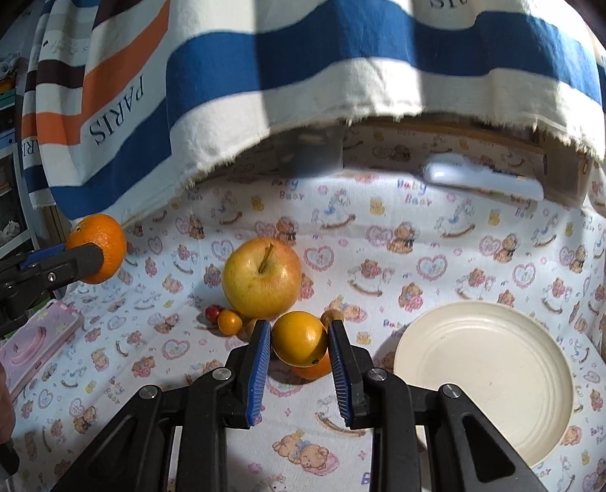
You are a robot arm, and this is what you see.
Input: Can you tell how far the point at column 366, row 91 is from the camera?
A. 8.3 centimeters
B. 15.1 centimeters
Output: B
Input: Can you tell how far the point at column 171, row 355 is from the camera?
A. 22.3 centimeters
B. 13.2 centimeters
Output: A
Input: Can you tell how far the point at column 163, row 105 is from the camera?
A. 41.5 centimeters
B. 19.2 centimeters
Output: B
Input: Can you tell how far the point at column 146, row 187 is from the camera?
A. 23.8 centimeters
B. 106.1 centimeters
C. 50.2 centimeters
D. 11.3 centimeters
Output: A
